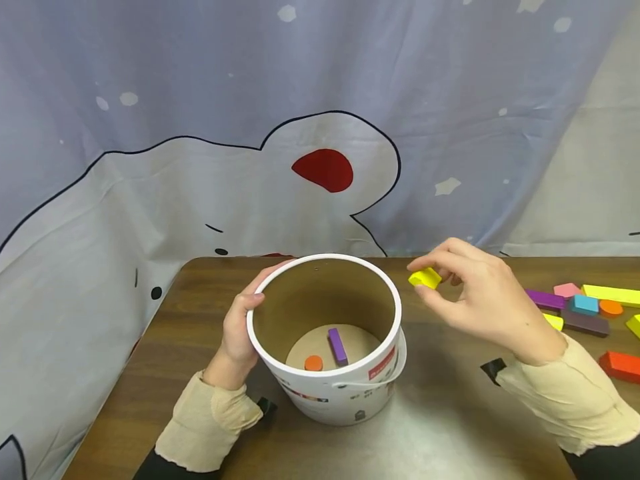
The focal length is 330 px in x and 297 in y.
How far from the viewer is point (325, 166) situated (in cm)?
53.7

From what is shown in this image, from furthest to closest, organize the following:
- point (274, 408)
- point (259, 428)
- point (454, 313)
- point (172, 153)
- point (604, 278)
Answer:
point (604, 278) > point (172, 153) > point (259, 428) > point (274, 408) > point (454, 313)

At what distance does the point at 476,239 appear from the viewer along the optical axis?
0.642 meters

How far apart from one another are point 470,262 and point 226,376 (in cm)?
30.7

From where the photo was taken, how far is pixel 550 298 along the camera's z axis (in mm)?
577

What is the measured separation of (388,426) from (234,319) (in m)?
0.282

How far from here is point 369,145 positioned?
0.492m

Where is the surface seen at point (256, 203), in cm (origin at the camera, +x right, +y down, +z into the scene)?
(-12.2, -7.8, 62.6)

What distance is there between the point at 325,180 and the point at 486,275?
0.317m

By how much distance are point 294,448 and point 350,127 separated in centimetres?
51.2

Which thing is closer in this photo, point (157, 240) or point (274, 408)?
point (274, 408)

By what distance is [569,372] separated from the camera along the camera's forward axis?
0.953ft

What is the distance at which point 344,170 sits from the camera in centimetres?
53.6

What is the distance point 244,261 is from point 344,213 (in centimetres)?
29.8

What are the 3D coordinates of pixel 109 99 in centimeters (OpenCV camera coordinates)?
(-30.0, -22.2, 45.2)

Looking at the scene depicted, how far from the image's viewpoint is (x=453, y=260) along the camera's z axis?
1.146ft

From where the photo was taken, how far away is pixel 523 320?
1.030 ft

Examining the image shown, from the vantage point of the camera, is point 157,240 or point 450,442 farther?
point 157,240

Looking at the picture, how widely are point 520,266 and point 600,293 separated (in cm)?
12.6

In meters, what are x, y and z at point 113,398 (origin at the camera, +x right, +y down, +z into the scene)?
(-0.351, 0.299, 0.538)

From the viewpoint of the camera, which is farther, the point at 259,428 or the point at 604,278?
the point at 604,278

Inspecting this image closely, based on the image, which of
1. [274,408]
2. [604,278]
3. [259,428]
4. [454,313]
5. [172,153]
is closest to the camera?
[454,313]

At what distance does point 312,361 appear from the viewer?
512 millimetres
